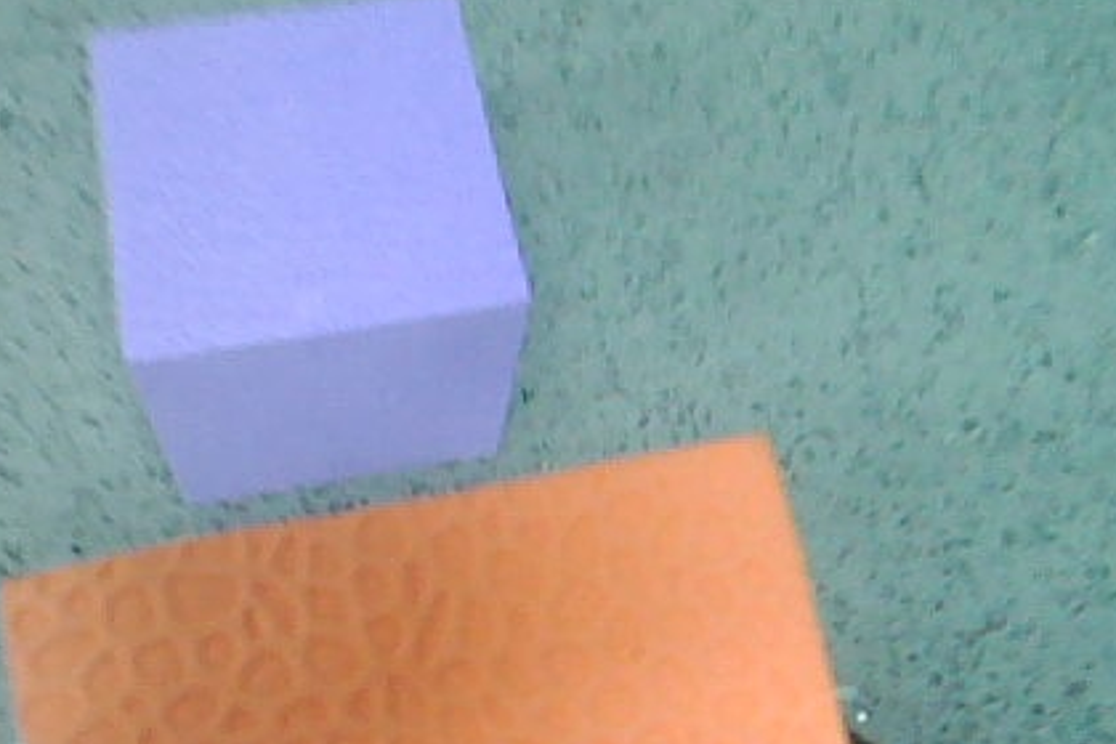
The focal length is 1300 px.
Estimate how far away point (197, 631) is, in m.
0.096
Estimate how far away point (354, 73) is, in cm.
20.3
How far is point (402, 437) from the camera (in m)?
0.225
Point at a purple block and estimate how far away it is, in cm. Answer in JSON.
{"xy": [322, 275], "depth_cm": 18.9}
